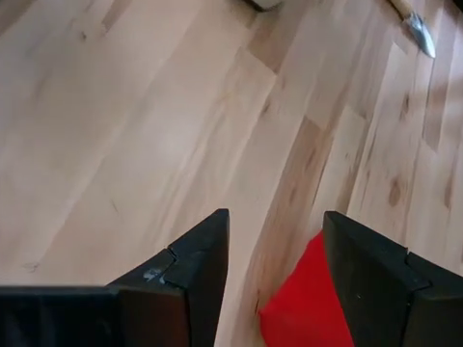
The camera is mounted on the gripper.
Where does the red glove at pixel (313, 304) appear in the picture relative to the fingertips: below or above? Below.
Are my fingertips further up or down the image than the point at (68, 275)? Up.
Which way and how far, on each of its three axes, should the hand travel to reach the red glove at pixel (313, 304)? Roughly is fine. Right 34 mm / down 111 mm / forward 86 mm.
